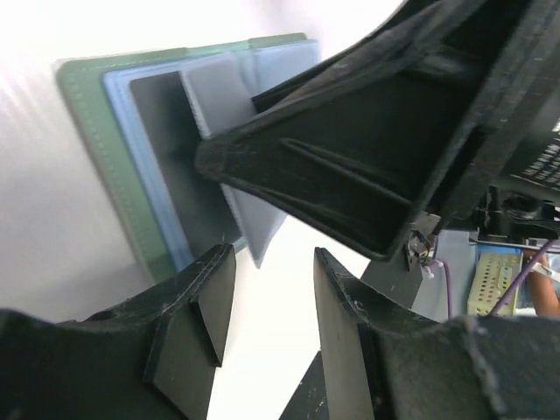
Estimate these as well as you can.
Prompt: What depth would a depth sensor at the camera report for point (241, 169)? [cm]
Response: 13.0 centimetres

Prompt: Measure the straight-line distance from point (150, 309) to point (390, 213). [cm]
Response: 8.0 centimetres

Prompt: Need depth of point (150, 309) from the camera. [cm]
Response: 7.7 centimetres

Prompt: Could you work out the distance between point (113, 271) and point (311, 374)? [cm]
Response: 18.2 centimetres

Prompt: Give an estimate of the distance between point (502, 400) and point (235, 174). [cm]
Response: 11.3 centimetres

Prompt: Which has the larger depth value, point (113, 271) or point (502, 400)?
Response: point (113, 271)

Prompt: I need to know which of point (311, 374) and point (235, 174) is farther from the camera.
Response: point (311, 374)

